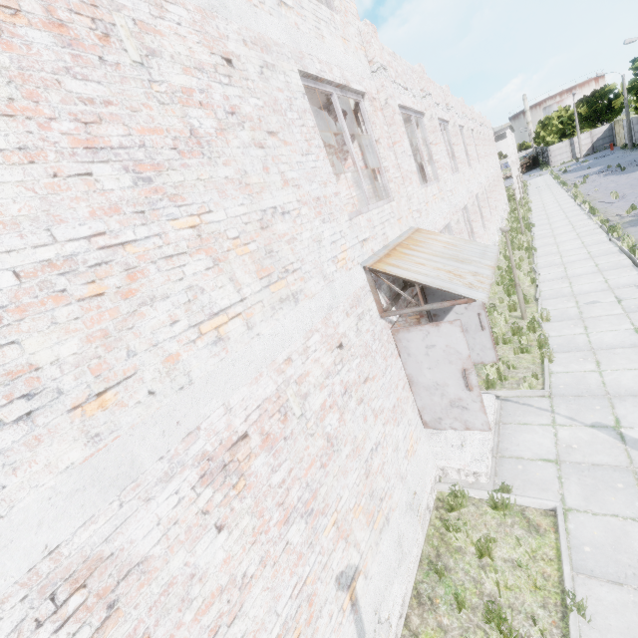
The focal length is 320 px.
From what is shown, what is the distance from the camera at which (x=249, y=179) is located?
3.42 meters

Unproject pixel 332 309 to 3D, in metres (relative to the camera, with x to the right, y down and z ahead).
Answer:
(0.18, -0.13, 4.30)

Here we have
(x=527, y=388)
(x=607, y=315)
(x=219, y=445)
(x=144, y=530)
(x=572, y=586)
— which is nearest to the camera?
(x=144, y=530)

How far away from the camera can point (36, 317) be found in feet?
6.05

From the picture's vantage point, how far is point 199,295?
8.92ft

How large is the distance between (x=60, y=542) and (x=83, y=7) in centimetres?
356

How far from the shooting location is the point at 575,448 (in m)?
6.01

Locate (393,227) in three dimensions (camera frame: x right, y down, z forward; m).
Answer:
(1.53, -1.88, 6.57)

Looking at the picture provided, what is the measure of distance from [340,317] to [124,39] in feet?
11.3

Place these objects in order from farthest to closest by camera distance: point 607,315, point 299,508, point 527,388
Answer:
point 607,315, point 527,388, point 299,508

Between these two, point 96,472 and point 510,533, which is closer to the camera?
point 96,472

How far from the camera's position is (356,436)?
4.30 meters

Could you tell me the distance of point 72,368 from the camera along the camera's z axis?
194cm

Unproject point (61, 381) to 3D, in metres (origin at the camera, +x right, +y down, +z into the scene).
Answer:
(-1.52, 0.37, 1.89)

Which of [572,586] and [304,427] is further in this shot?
[572,586]

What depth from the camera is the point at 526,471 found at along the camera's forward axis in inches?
234

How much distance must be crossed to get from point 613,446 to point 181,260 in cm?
771

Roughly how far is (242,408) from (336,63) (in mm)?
6034

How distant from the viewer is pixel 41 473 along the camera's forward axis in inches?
69.2

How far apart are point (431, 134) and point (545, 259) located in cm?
969

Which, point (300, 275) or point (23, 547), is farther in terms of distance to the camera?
point (300, 275)

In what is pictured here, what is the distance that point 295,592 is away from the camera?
3.05 m

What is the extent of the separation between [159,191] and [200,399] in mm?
1704
